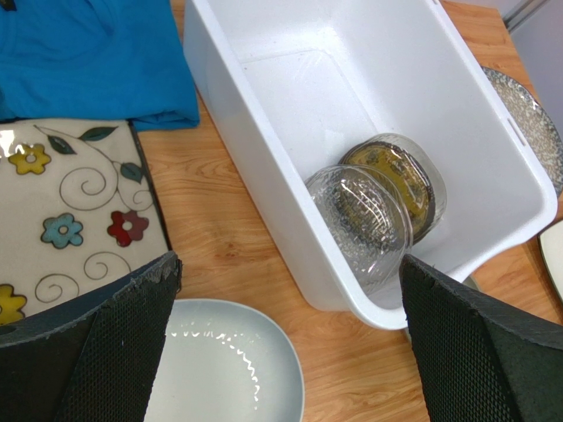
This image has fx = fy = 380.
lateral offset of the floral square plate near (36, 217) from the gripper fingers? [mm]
left by 245 mm
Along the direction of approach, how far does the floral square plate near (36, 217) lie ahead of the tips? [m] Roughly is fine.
0.15 m
